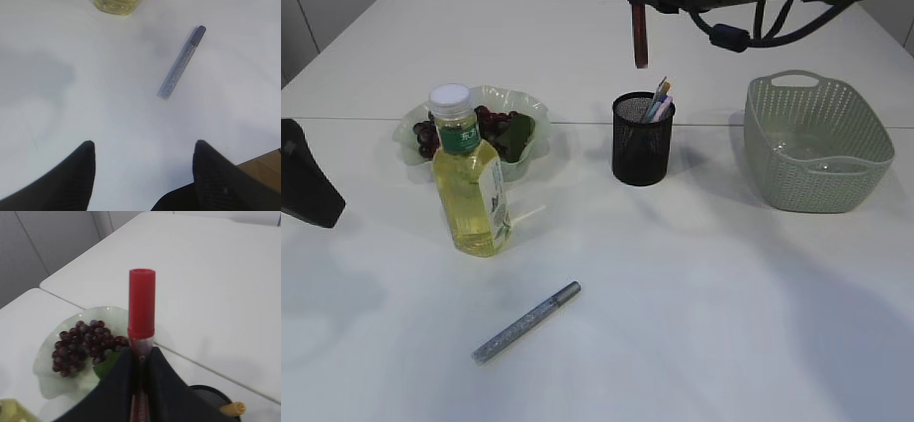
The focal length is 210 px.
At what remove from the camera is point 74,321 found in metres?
0.486

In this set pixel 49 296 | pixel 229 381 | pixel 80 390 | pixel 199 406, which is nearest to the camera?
pixel 199 406

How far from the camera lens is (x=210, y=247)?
691mm

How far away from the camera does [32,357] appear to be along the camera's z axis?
0.496m

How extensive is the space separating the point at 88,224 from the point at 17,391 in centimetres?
102.0

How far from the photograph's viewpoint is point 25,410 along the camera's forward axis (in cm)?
28.9

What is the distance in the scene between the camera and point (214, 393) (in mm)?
262

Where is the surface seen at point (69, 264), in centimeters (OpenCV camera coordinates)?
(-26.5, -16.1, 79.6)

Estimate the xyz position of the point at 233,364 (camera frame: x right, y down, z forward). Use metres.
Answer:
(0.167, 0.101, 0.394)

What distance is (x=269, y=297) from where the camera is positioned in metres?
0.492

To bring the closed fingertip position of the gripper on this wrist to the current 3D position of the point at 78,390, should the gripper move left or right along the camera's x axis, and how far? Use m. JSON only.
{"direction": "left", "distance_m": 0.116}

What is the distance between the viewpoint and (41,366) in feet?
1.358

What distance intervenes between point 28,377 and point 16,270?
0.709m

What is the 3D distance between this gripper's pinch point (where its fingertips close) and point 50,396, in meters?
0.299

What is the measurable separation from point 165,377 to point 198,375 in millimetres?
332

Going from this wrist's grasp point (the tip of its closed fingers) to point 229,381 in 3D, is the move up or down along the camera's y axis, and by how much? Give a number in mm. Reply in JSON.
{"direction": "down", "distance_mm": 100}

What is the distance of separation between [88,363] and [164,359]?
1.236 ft

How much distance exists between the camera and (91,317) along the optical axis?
493 millimetres

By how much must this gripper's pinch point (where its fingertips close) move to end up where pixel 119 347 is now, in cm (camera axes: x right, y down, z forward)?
(-4.2, 4.9, 29.1)

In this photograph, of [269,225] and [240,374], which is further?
[269,225]

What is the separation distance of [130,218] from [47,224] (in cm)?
40.2

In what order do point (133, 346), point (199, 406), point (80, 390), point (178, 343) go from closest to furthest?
point (199, 406), point (133, 346), point (80, 390), point (178, 343)

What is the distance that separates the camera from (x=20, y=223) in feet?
3.100

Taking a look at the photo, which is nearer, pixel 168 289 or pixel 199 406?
pixel 199 406

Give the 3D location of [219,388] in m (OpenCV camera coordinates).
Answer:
(0.131, 0.136, 0.366)

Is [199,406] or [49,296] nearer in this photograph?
[199,406]

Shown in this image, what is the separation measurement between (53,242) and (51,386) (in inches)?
35.57
